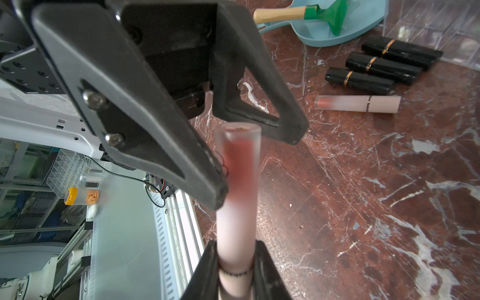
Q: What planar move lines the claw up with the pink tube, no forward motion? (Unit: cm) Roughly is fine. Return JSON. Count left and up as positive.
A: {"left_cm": 0, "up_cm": 6}
